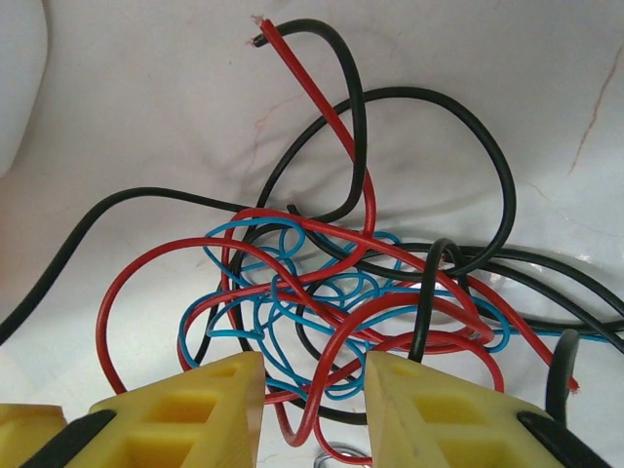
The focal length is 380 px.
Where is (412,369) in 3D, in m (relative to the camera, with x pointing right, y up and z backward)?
(0.022, -0.028, -0.080)

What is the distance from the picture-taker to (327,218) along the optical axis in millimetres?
138

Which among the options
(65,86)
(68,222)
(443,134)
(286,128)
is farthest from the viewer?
(68,222)

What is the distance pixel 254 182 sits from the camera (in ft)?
0.506

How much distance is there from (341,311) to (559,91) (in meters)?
0.101

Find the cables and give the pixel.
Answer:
(331, 292)

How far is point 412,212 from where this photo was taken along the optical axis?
0.133 metres

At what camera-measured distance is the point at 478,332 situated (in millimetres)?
125

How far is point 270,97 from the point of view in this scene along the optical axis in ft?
0.446

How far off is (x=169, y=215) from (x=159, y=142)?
35 millimetres

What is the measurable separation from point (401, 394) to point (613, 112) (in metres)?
0.093

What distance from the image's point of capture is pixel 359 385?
16.5cm

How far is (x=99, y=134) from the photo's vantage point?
17.7 cm

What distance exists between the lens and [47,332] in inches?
11.31

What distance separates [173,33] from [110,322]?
0.184 m

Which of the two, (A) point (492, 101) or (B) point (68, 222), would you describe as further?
(B) point (68, 222)

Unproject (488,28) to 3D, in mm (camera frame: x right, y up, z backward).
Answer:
(48, 56, -103)

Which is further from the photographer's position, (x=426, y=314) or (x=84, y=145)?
(x=84, y=145)
